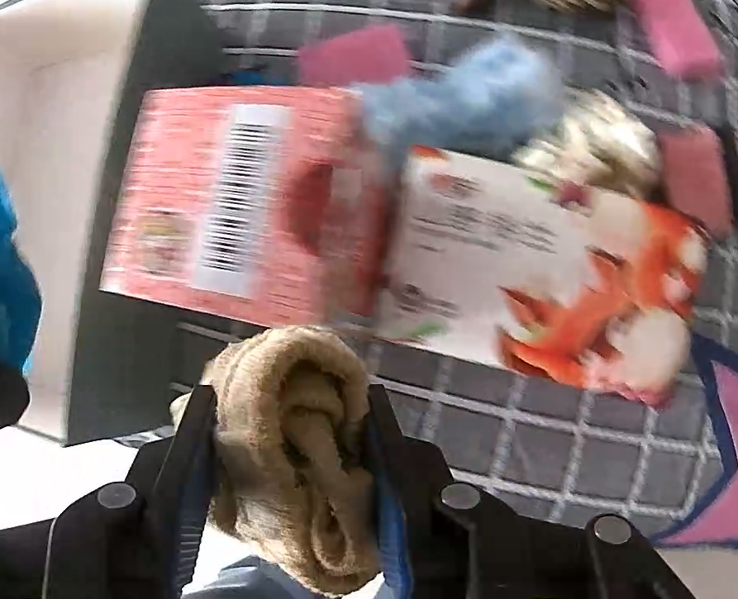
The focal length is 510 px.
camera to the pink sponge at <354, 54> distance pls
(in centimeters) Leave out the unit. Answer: 28.5
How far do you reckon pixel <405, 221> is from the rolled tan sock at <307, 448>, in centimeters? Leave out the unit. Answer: 14.7
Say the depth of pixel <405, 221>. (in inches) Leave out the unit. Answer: 9.0
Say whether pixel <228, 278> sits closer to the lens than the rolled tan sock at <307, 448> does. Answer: No
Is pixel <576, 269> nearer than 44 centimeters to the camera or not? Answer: Yes
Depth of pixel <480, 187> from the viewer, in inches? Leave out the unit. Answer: 8.8
